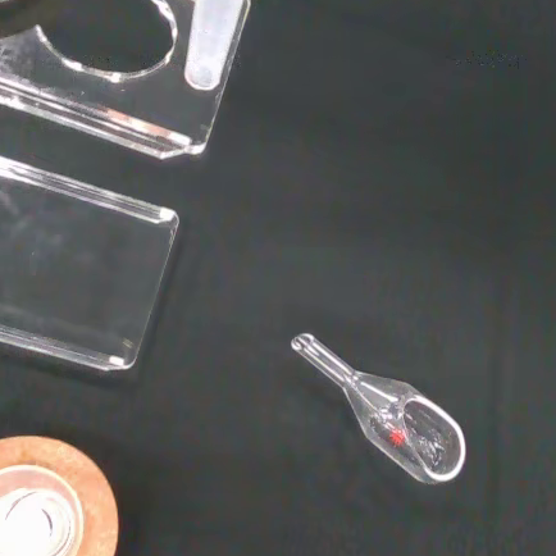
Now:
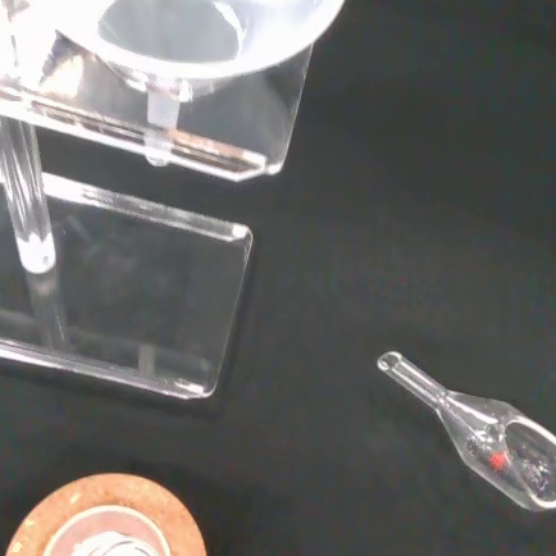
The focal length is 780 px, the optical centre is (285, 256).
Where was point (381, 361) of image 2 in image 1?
[294, 342]
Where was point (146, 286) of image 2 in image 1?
[72, 262]
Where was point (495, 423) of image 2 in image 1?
[395, 401]
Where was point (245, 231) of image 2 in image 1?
[172, 214]
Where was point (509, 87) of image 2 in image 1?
[427, 95]
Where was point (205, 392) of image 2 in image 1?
[125, 364]
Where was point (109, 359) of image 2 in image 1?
[32, 330]
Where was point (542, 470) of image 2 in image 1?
[437, 447]
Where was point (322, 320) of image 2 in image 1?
[241, 302]
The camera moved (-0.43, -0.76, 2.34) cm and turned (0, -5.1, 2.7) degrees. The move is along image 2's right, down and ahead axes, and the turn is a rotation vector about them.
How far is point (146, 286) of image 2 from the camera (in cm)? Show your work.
Same point in image 1: (72, 262)
Lens distortion: small
Without the rotation = (72, 262) rotated by (0, 5.1, -2.7) degrees = (146, 270)
Shift in y = 270 - 286 = -16 px
Pixels from centre = 270 - 256 = 14 px
Depth = (focal length × move down - pixels from centre × move ahead) / shift = (780 × (-0.76) - 14 × 2.34) / (-16) = (-592.8 - 32.76) / (-16) = -625.56 / (-16) = 39.1 cm
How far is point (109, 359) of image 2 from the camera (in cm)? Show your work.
Same point in image 1: (32, 330)
Lens distortion: small
Without the rotation = (32, 330) rotated by (0, 5.1, -2.7) degrees = (110, 338)
Shift in y = 338 - 359 = -21 px
Pixels from centre = 338 - 256 = 82 px
Depth = (focal length × move down - pixels from centre × move ahead) / shift = (780 × (-0.76) - 82 × 2.34) / (-21) = (-592.8 - 191.88) / (-21) = -784.68 / (-21) = 37.4 cm
